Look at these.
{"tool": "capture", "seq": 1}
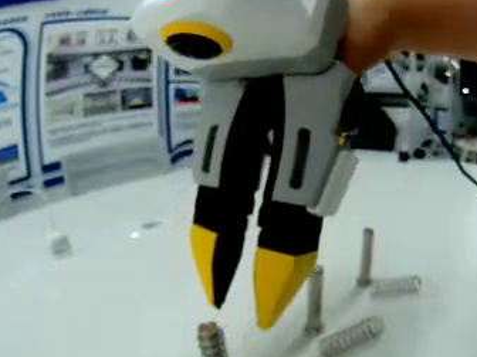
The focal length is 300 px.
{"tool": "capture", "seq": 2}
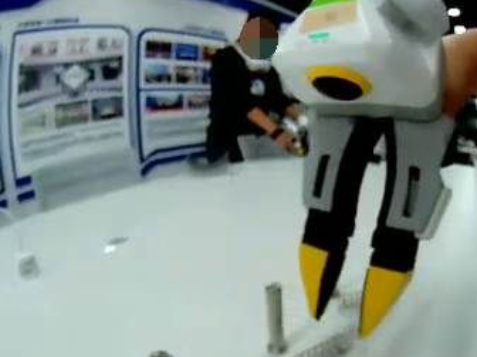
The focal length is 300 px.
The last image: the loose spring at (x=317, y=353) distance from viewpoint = 17.8 centimetres
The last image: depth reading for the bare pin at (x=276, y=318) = 19.0 centimetres
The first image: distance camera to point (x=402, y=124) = 216.2 centimetres
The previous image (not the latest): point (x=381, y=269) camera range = 29.1 centimetres
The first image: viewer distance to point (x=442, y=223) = 42.2 centimetres
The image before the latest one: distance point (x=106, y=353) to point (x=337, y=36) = 26.1 centimetres
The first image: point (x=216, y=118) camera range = 16.0 centimetres
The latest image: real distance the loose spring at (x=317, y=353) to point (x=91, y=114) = 218.0 centimetres
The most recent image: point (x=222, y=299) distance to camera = 28.1 centimetres
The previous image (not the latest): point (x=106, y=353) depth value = 19.9 centimetres
